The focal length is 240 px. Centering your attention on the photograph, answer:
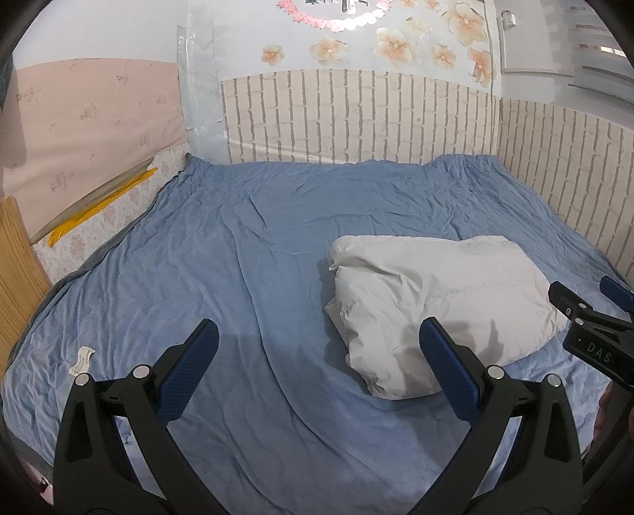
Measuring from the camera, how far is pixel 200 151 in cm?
144.9

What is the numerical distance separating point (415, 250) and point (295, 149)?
1239mm

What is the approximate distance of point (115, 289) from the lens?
571 mm

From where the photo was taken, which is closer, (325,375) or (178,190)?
(325,375)

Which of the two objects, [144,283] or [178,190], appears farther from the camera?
[178,190]

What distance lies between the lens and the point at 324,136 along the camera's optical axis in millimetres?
1405

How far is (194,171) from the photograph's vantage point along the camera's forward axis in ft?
4.427

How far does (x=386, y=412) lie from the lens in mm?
316

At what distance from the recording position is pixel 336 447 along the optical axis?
10.83 inches

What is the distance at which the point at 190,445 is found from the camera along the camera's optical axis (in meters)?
0.264

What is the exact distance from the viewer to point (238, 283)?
605mm

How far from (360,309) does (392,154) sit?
1328 millimetres

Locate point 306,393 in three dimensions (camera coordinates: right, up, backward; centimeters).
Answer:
(-1.3, -22.2, -35.6)

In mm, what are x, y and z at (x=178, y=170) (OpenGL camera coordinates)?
(-813, 504, -1272)

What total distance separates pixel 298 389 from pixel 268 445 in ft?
0.358

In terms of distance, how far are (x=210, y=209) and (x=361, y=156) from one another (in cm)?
95.8

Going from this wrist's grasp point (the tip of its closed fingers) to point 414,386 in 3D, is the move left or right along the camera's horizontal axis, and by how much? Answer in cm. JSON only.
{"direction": "right", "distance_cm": 14.1}

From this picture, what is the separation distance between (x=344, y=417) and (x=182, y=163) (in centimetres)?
154.4

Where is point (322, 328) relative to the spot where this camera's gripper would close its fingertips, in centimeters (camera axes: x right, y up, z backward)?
(1.5, -10.9, -34.7)

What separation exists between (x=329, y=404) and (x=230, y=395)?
6.39 inches

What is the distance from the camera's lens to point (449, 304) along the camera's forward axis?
356 mm

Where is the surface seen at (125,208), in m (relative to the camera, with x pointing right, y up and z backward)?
(-0.837, 0.206, -0.850)

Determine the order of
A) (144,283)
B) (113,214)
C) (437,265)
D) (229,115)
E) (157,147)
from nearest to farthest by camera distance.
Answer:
(437,265) < (144,283) < (113,214) < (157,147) < (229,115)

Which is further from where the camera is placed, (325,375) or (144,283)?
(144,283)

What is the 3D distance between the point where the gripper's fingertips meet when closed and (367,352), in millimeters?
222

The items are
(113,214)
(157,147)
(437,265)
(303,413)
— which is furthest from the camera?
(157,147)

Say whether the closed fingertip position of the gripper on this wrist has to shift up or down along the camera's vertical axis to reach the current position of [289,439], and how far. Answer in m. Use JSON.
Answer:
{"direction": "down", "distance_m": 0.233}
